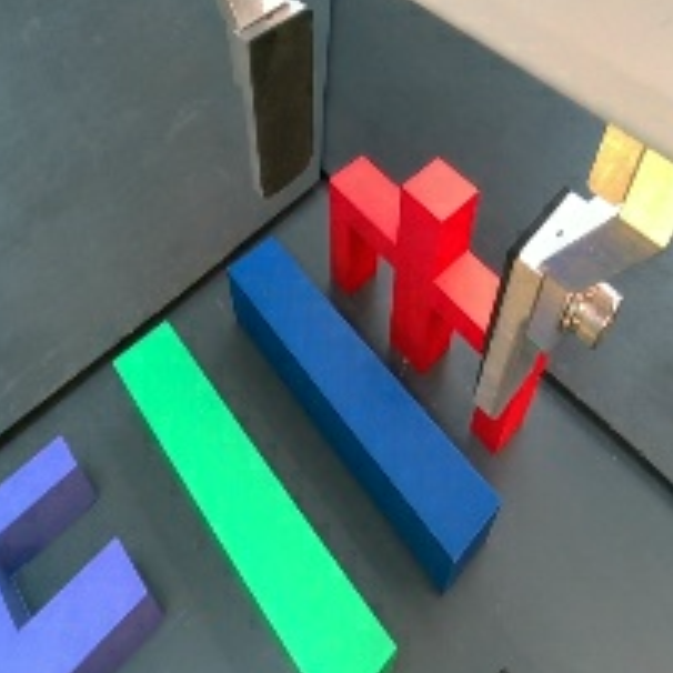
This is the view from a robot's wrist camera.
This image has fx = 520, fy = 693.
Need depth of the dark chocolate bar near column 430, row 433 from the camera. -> I can't answer that: there isn't a dark chocolate bar in the photo.
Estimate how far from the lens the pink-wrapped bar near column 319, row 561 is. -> I don't see any pink-wrapped bar in this image.
For the blue bar near column 364, row 404 and the spot at column 108, row 311, which is farther from the camera? -> The spot at column 108, row 311 is farther.
